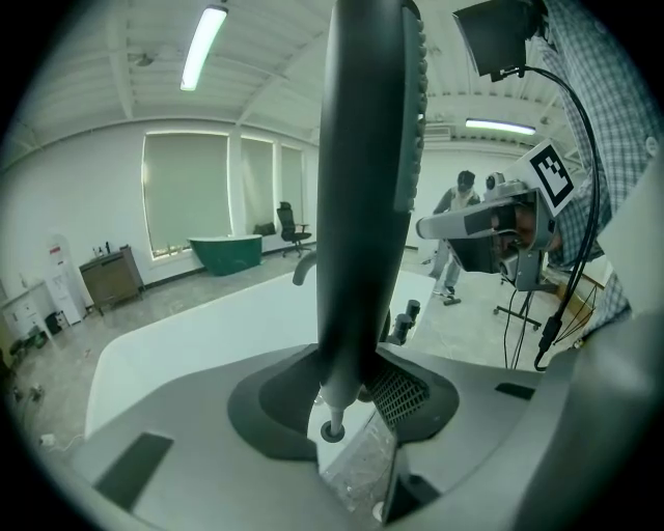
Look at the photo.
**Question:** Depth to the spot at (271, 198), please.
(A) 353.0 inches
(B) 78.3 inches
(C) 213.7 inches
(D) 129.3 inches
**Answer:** D

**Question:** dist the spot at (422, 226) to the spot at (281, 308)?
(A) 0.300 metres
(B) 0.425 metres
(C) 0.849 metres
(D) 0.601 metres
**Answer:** C

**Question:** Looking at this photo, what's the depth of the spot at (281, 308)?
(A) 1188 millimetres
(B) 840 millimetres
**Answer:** B

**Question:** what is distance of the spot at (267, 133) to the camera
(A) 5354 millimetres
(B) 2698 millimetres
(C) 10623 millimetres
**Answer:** B

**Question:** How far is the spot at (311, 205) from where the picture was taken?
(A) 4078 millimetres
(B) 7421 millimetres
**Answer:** A

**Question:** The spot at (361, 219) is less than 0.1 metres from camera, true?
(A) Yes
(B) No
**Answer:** A

